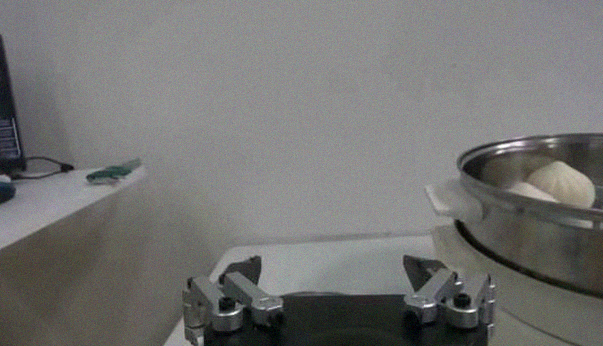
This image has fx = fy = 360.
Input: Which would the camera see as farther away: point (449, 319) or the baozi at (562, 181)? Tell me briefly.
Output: I'd go with the baozi at (562, 181).
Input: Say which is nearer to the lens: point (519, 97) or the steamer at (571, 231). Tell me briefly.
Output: The steamer at (571, 231) is in front.
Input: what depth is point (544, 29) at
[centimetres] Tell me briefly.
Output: I'd estimate 58.6 cm.
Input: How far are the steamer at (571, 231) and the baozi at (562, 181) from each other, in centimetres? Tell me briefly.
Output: My estimate is 18.7 cm.
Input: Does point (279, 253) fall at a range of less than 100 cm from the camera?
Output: yep
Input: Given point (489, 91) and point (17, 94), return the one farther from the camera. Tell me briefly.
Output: That would be point (17, 94).
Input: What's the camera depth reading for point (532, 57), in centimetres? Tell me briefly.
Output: About 60.1 cm from the camera.
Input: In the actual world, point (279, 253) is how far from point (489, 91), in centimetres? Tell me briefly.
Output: Looks like 49.8 cm.
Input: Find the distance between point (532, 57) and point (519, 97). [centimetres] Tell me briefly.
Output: Roughly 6.9 cm.
